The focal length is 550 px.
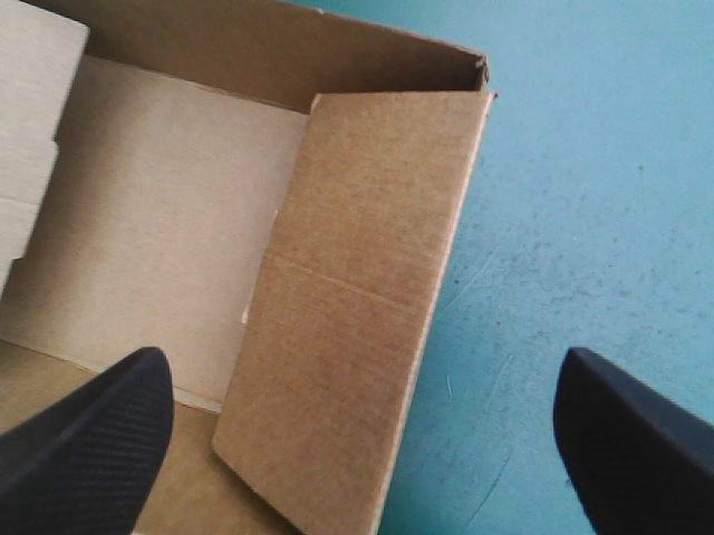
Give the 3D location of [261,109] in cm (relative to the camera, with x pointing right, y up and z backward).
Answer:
(-5.2, 7.3, -30.6)

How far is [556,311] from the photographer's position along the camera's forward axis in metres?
0.297

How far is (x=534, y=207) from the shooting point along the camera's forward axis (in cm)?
30.7

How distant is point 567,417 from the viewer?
0.116 meters

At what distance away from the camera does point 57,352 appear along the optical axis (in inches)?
12.10

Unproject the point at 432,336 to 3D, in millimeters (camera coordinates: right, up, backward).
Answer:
(42, -52, -303)

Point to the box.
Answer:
(167, 223)

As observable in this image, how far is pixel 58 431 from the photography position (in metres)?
0.084

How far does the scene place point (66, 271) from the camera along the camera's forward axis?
0.311 metres

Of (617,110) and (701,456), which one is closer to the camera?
(701,456)

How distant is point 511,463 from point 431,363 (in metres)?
0.064

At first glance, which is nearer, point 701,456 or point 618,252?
point 701,456

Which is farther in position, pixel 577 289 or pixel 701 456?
pixel 577 289

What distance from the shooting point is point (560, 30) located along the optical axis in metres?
0.321

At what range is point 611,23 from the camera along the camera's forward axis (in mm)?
319

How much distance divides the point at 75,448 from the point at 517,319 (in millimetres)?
251

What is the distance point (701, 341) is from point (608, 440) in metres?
0.230

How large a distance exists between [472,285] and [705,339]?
0.120 m
